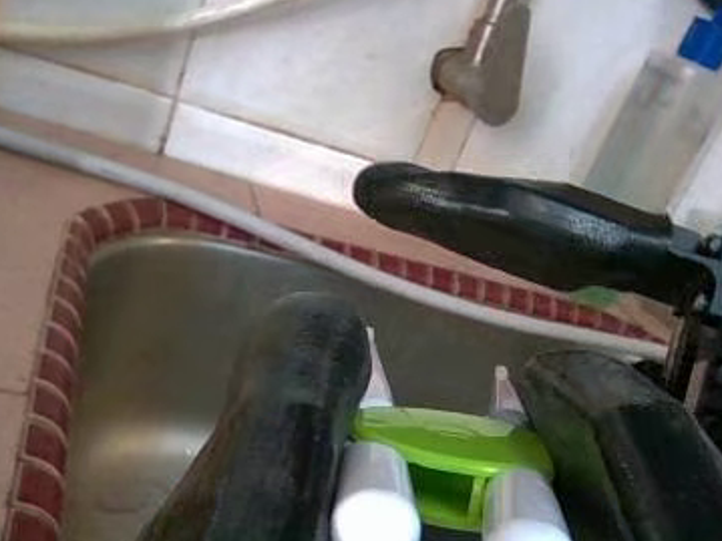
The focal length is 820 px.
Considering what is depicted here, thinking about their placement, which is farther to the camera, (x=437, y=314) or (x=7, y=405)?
(x=437, y=314)

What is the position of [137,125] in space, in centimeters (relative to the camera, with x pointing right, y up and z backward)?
(-13.7, 8.8, -50.2)

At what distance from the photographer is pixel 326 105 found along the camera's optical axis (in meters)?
0.526

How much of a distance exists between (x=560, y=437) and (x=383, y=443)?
0.019 metres

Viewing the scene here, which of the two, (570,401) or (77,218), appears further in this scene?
(77,218)

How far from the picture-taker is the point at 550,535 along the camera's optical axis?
6.7 cm

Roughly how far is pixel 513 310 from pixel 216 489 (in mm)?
471

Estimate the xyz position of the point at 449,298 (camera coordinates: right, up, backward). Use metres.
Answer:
(0.054, -0.017, -0.497)

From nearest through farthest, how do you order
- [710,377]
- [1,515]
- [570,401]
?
[570,401] → [710,377] → [1,515]

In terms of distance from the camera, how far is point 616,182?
541 millimetres

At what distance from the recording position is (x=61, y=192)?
41.3cm

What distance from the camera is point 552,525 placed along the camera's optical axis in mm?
68

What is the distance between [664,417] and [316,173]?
47.8 centimetres

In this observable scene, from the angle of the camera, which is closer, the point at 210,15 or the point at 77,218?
the point at 77,218

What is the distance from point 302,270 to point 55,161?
0.145 m

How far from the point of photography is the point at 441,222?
6.99 inches

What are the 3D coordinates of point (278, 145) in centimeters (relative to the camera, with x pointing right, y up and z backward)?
(-5.4, 8.1, -53.0)

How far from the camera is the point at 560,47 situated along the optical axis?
544 mm

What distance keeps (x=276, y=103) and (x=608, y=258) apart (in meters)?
0.375

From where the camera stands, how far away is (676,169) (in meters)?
0.537

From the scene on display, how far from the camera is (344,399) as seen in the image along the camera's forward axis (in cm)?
8.8

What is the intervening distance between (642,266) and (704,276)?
1.3 centimetres

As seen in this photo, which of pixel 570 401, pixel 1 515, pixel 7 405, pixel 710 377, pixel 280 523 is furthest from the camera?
pixel 7 405
